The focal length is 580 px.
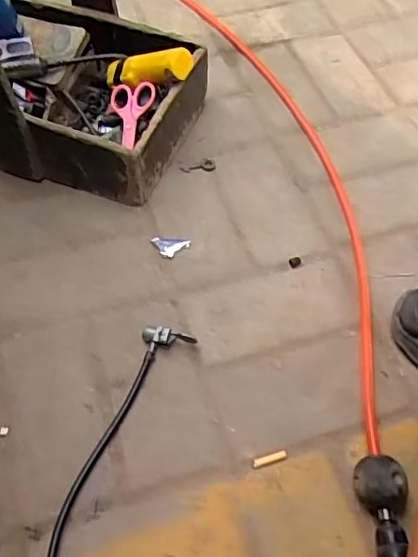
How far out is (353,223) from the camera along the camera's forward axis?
0.719 m

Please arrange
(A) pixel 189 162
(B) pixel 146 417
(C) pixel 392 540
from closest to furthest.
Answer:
(C) pixel 392 540, (B) pixel 146 417, (A) pixel 189 162

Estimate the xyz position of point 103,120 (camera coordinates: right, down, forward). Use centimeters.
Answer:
(-14.5, -21.8, 77.8)

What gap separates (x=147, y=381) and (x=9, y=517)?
0.571 feet

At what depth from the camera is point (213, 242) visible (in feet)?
2.295

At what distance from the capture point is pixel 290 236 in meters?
0.702

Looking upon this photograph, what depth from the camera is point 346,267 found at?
2.245 ft

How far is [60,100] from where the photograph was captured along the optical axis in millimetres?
773

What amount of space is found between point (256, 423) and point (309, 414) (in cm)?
5.4

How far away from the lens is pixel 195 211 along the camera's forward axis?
72.3 centimetres

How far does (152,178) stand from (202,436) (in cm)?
32.4

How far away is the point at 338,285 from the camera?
67.1cm

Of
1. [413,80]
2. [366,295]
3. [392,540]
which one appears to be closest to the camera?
[392,540]

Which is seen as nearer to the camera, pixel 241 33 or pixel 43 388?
pixel 43 388

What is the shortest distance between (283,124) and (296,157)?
0.064 metres

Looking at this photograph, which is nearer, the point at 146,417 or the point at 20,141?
the point at 146,417

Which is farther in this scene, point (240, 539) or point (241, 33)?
point (241, 33)

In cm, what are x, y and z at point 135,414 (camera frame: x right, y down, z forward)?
(-7.3, 13.4, 58.1)

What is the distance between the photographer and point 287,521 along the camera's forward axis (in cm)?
53.3

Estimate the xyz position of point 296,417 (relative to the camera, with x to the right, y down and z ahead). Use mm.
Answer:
(87, 139, 588)

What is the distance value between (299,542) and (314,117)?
54.8 centimetres

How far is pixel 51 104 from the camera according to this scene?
0.759 metres

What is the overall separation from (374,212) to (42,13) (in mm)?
542
